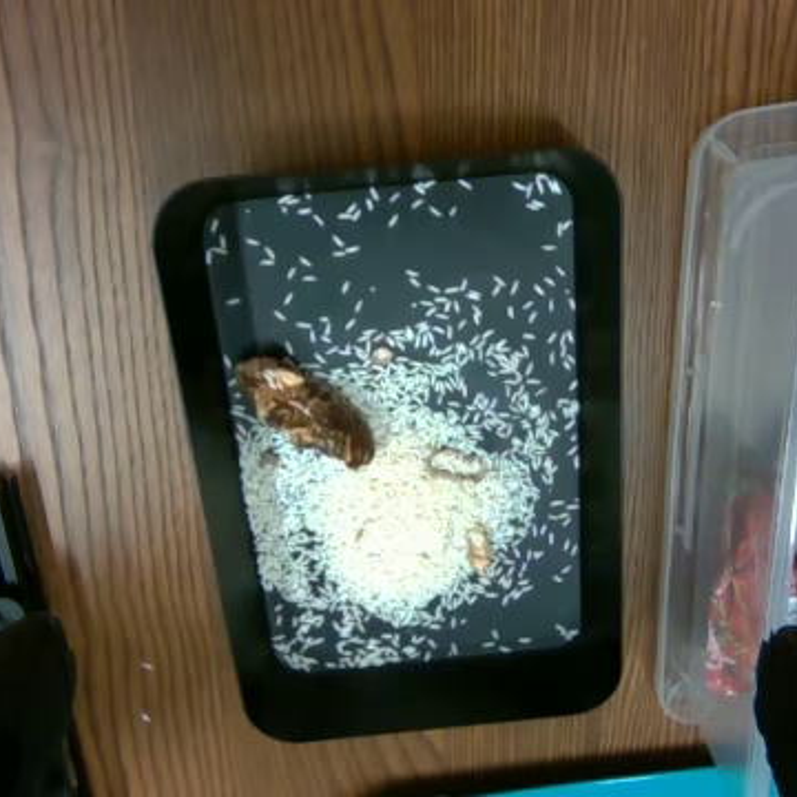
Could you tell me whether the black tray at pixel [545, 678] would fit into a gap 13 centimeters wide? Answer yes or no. no
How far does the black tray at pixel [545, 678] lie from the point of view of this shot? 39.4 centimeters
